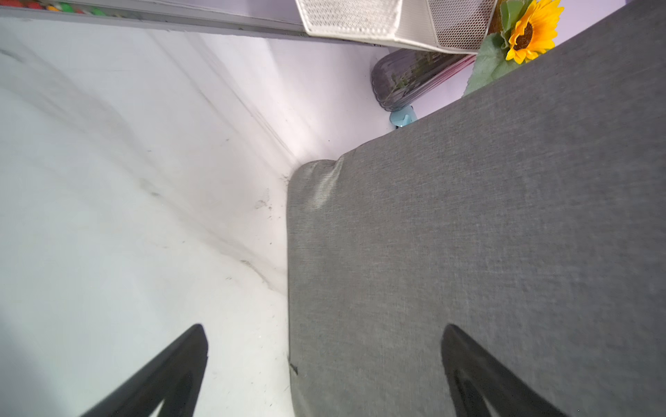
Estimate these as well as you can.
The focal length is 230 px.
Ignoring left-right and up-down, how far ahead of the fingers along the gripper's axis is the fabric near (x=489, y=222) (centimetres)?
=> 5.2 centimetres from the fingertips.
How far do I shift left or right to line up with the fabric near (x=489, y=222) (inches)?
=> Should be 3.6 inches right.
